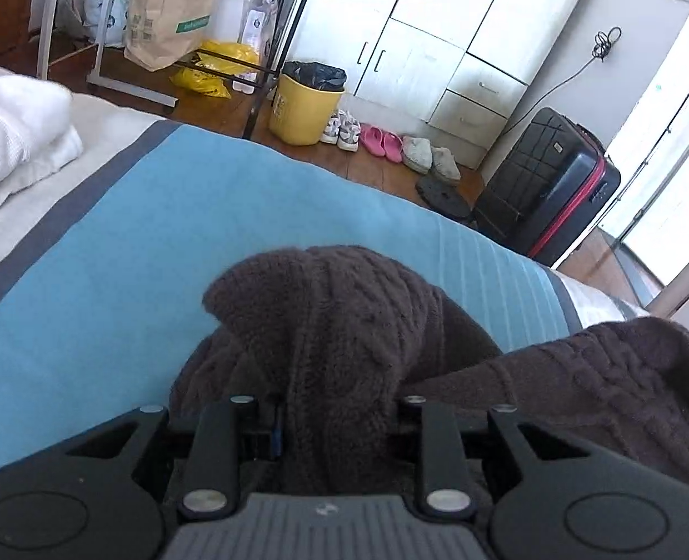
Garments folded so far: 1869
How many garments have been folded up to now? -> 1869 garments
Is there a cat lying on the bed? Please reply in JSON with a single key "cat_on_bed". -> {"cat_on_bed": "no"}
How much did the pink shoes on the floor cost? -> Can't tell from the photo.
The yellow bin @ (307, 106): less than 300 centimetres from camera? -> yep
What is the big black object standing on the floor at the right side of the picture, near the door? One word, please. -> Suitcase
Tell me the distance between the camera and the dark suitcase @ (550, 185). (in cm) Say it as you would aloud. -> one hundred six centimetres
